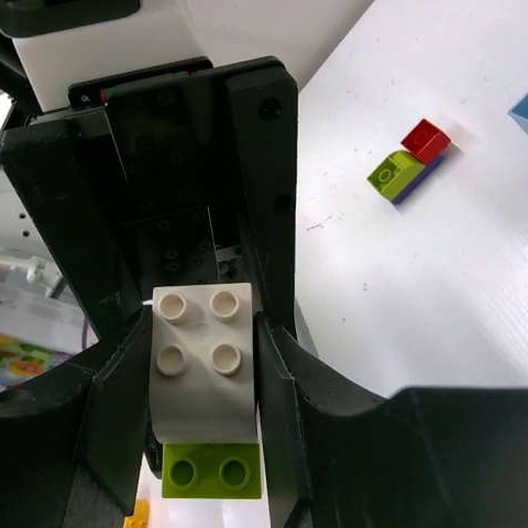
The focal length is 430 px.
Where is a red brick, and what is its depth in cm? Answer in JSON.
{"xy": [426, 140], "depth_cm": 41.4}
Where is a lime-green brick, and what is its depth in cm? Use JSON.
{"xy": [212, 472], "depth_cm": 13.4}
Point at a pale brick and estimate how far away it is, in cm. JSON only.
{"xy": [200, 364], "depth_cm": 12.7}
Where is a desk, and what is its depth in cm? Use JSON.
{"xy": [432, 286], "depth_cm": 38.5}
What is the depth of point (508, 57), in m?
0.408
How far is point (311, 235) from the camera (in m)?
0.548
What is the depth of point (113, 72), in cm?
14.0
